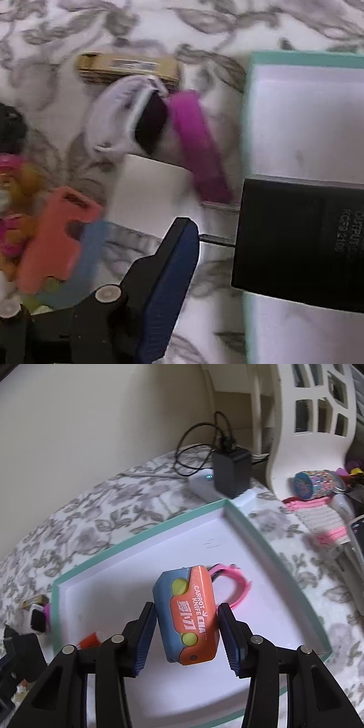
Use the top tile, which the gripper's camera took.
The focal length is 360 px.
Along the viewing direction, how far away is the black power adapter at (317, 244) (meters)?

0.102

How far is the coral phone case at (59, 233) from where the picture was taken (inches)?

8.1

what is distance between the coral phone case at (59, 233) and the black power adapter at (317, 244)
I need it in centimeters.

15.4

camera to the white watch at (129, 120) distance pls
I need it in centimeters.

21.5

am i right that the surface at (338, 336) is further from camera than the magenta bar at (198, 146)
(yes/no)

no

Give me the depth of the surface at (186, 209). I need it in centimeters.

21.5

